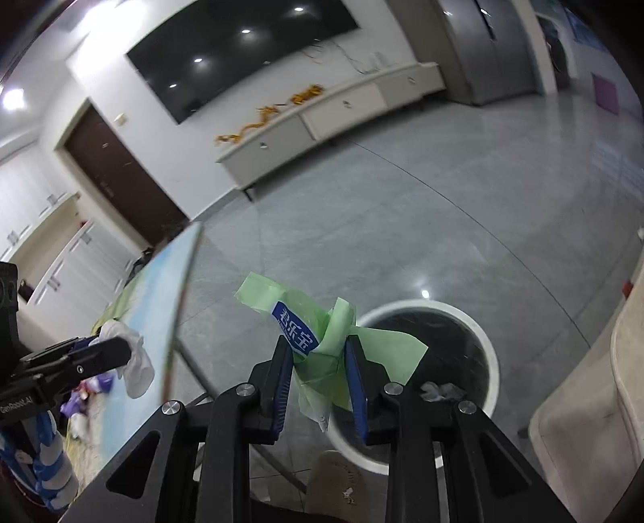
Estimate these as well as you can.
depth from camera for the spot at pixel column 213, row 90
Answer in centimeters. Just the number. -> 128
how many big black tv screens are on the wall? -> just one
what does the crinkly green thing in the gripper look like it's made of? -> thin plastic
How far off is the spot at pixel column 521, row 315 from whoever took this picture (centimeters)? Just the number. -> 46
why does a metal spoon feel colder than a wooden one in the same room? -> Metal conducts heat away from your hand faster than wood does.
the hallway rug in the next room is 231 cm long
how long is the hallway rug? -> The hallway rug is 231 cm long.
the bin @ column 489, row 350 vs the thin green wrapper @ column 322, row 338, which is further away -> bin
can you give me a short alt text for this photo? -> A gripper holds a crumpled green wrapper over an open bin in a room with a shiny grey floor.
What is the depth value of the spot at pixel column 198, row 233 (centimeters)? Just the number. -> 41
